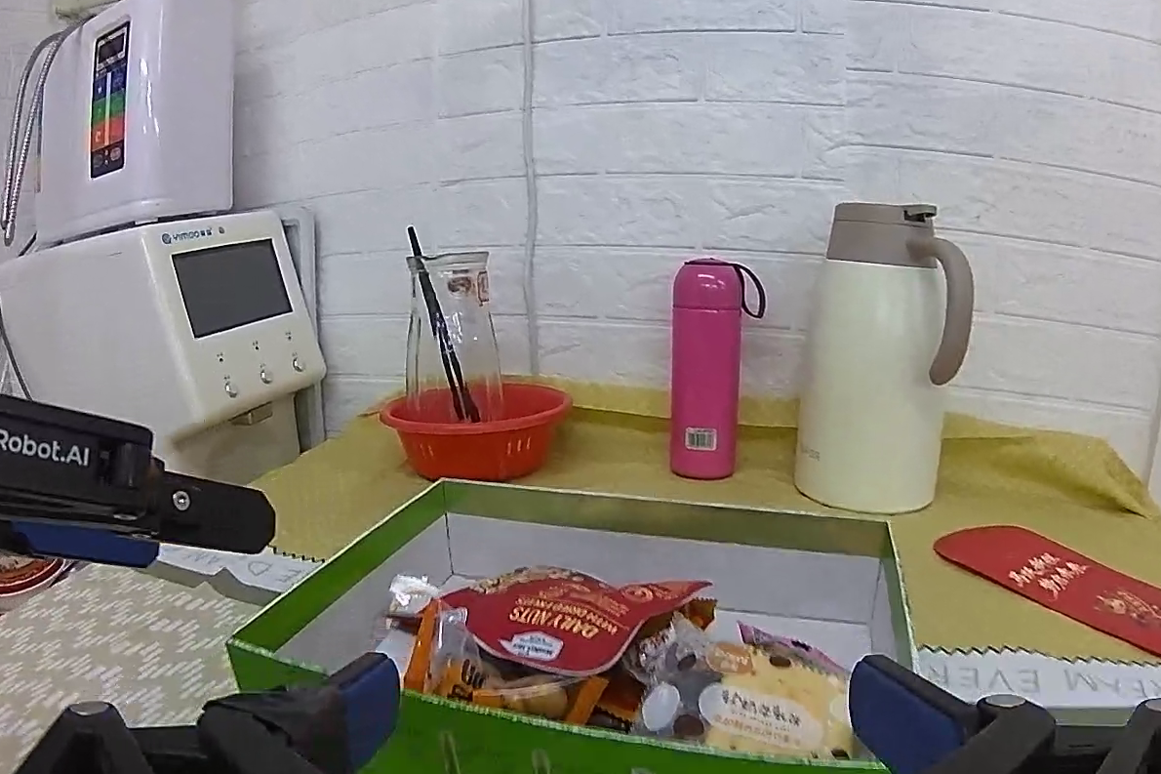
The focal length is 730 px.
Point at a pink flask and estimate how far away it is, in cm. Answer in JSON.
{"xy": [706, 368], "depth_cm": 64.4}
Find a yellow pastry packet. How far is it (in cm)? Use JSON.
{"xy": [782, 705], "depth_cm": 25.2}
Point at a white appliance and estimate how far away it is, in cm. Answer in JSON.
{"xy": [187, 324], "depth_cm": 63.2}
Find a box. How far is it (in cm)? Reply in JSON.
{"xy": [587, 773], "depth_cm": 23.4}
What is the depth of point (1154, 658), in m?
0.352
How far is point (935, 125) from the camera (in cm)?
58.0
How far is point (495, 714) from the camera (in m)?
0.235
